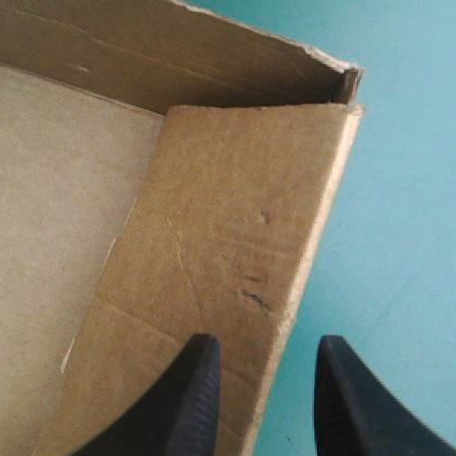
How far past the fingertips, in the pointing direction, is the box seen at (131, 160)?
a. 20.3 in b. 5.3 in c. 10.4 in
b

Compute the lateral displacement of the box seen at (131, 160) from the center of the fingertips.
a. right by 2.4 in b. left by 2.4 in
b

